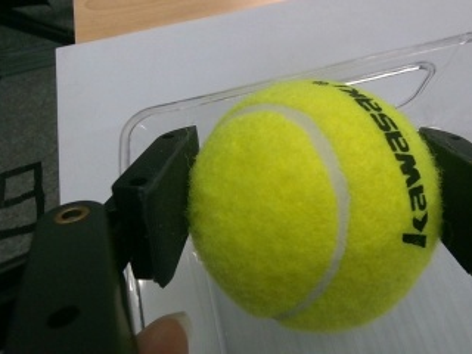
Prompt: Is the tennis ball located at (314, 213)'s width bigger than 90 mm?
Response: No.

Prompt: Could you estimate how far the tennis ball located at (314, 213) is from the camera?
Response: 74 mm.

